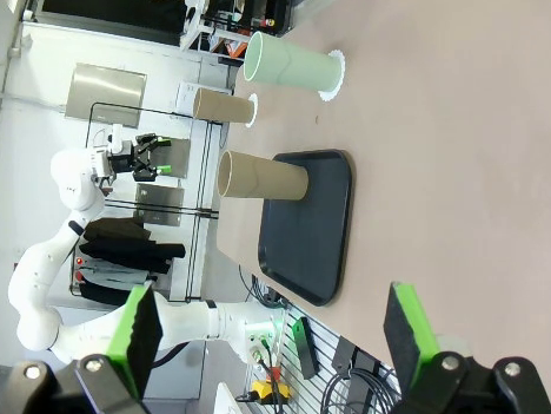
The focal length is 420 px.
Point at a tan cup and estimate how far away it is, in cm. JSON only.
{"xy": [245, 175], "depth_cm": 74.1}
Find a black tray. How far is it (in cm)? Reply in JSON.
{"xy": [303, 232], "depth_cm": 78.9}
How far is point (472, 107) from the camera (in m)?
0.436
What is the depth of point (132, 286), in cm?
422.8
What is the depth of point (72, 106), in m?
4.269
